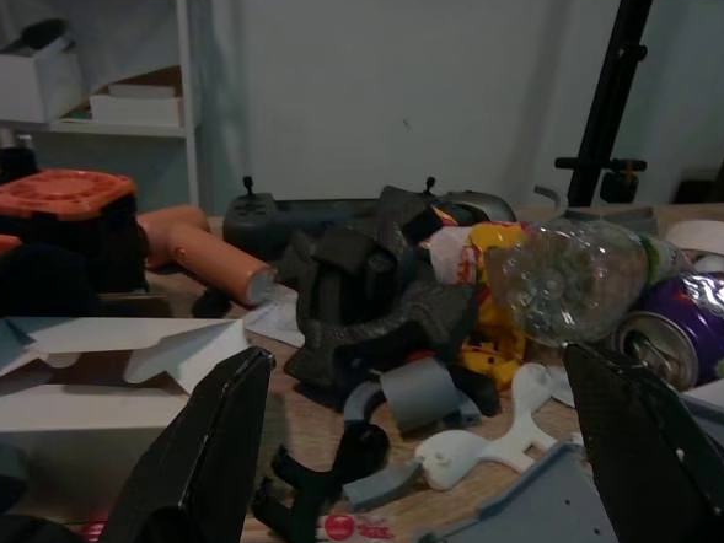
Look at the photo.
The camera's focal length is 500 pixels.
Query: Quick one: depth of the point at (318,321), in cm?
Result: Maybe 27.0 centimetres.
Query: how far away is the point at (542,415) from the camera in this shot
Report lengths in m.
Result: I'd say 0.260 metres.
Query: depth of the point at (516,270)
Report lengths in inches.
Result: Maybe 10.4 inches.
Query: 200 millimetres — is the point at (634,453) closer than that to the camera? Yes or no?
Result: Yes
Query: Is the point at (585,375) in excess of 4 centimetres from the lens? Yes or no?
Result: Yes
